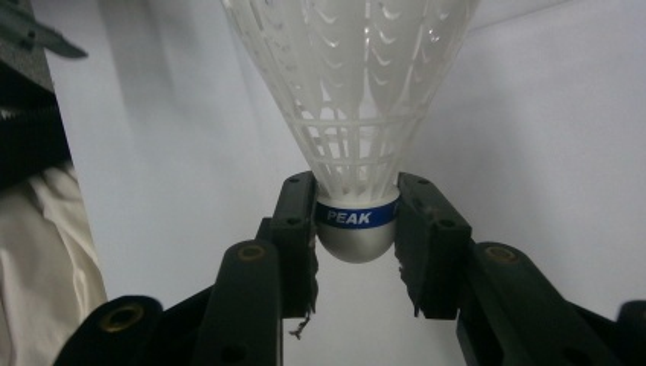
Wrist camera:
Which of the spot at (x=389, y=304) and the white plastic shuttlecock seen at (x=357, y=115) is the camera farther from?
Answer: The spot at (x=389, y=304)
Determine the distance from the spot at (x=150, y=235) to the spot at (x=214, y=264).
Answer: 5.3cm
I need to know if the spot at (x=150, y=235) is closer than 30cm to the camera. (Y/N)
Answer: Y
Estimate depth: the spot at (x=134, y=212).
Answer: 24.4cm
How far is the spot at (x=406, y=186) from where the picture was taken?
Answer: 9.5cm
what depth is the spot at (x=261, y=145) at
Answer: 23.7cm
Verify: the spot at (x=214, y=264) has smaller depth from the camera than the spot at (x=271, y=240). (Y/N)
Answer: N
